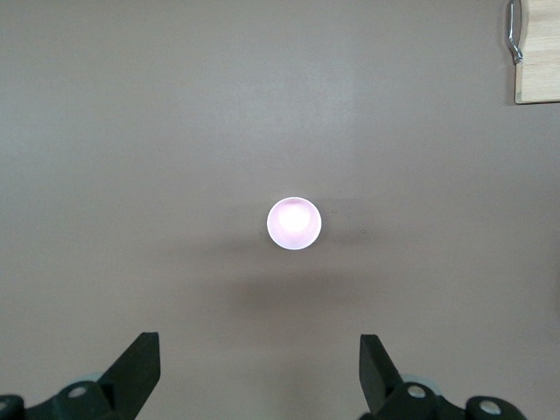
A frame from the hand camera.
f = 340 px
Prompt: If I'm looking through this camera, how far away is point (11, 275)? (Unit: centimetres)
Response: Roughly 59.4cm

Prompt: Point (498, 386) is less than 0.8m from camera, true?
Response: Yes

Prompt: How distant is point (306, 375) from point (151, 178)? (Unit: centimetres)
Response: Roughly 43.9cm

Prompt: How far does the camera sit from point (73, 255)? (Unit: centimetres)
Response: Roughly 58.4cm

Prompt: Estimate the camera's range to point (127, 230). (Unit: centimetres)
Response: Roughly 57.4cm

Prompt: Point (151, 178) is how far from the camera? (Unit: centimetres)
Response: Roughly 55.8cm

